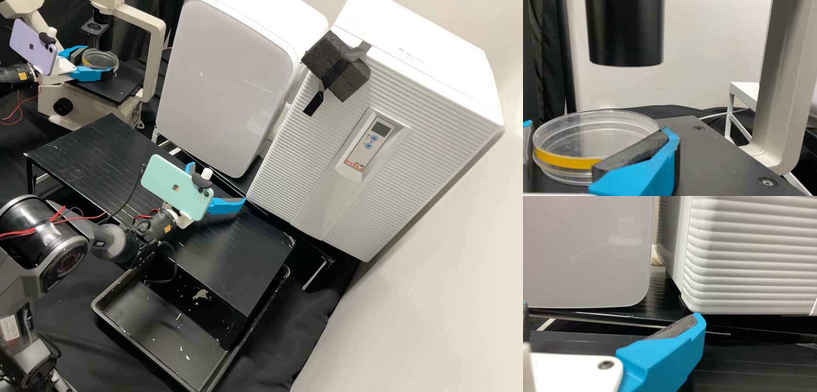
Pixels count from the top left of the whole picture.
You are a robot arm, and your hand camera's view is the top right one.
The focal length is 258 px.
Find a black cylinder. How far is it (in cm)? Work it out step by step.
Pixel: (624, 20)
Opposite edges: (587, 21), (662, 21)
Size in pixels = 662 − 587 = 75 px
Physical size ≈ 4.0 cm
Distance = focal length × physical size / size in pixels = 258 × 4.0 / 75 = 13.8 cm
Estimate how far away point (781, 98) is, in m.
0.219
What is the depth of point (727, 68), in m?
0.927
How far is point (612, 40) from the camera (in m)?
0.134
